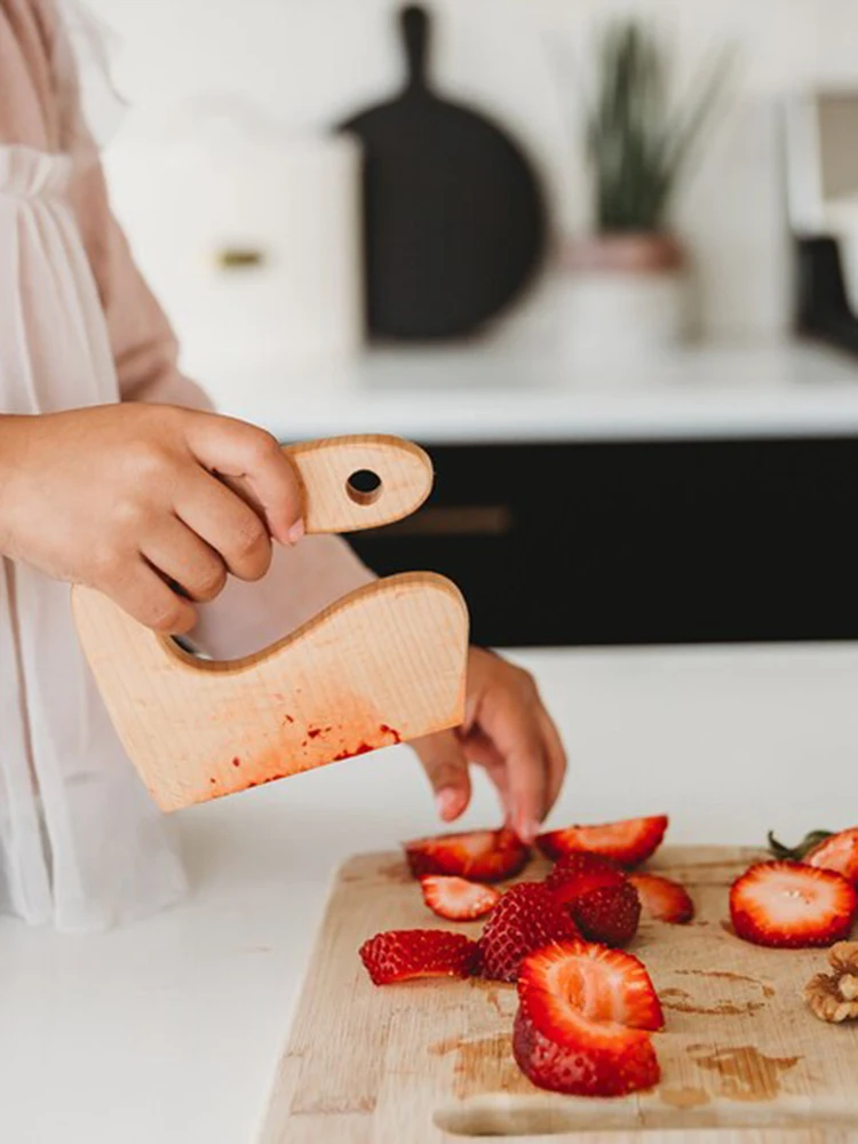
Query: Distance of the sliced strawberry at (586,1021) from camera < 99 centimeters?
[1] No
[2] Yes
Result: [2]
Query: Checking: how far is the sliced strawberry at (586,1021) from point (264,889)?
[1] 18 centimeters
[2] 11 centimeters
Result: [1]
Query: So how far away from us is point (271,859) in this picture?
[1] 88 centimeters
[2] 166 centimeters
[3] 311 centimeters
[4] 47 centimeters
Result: [1]
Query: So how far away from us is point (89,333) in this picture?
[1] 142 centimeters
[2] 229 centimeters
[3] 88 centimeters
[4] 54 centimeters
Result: [3]
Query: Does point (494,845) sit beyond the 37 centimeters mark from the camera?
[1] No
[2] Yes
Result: [2]
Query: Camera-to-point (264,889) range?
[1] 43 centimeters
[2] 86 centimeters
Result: [2]
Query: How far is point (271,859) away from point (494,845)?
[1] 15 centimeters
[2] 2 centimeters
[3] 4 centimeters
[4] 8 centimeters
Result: [4]
